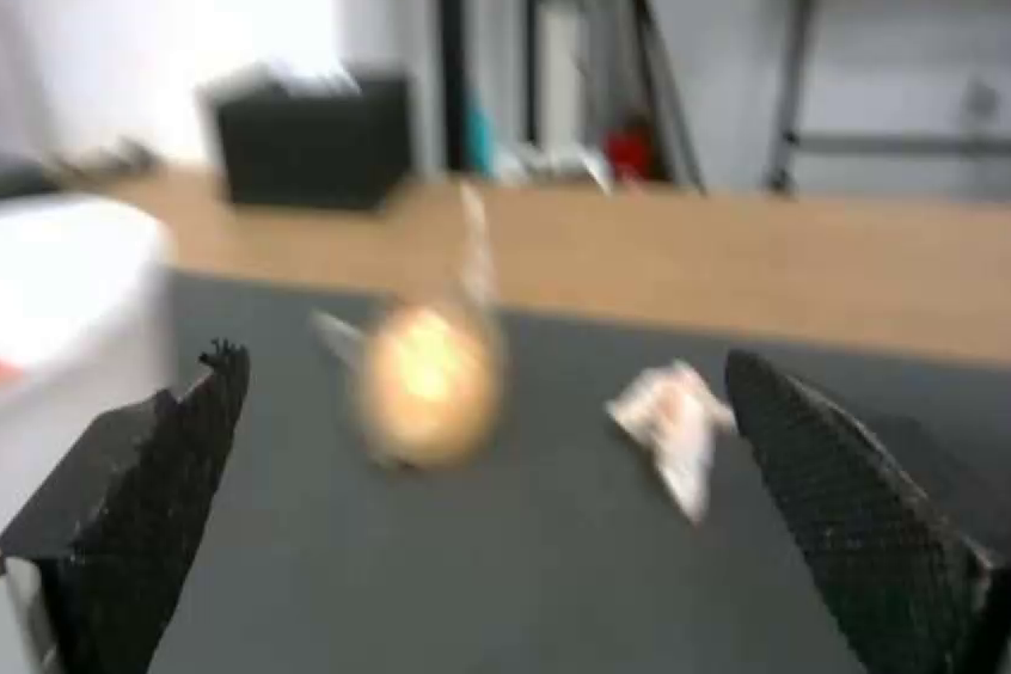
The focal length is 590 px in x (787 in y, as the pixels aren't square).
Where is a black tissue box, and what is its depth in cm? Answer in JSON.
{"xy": [298, 146], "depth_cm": 61.2}
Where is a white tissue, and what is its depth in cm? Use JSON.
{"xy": [668, 409], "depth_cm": 30.1}
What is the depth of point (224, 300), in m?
0.501
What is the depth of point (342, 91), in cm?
60.7
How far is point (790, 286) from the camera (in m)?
0.438
